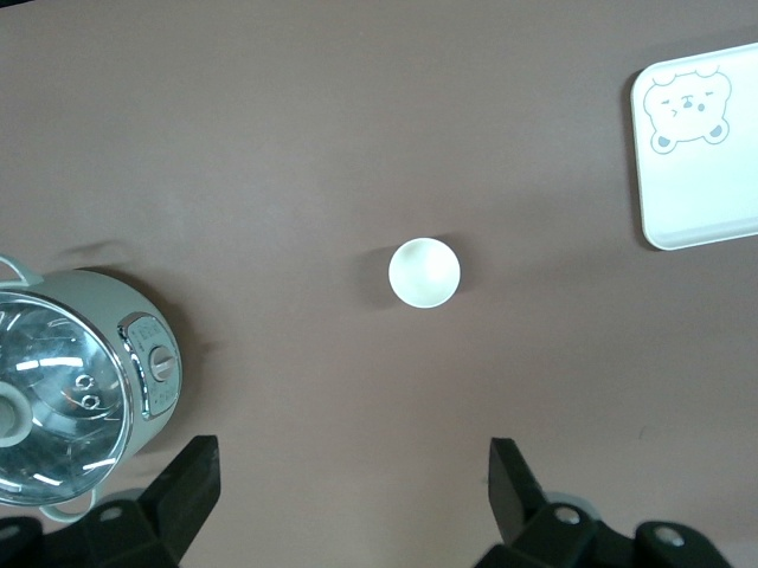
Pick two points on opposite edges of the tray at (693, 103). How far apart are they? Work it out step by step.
Physical span ~ 22.4 cm
Edges: (694, 56), (694, 245)
Apparent span = 245 - 56 = 189 px
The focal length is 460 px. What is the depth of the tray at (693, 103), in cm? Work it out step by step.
Distance = focal length * physical span / apparent span = 460 * 22.4 / 189 = 54.5 cm
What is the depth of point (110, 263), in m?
0.589
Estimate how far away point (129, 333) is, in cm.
49.8
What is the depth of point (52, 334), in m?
0.521
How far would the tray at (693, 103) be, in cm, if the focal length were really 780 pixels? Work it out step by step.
Distance = focal length * physical span / apparent span = 780 * 22.4 / 189 = 92.4 cm
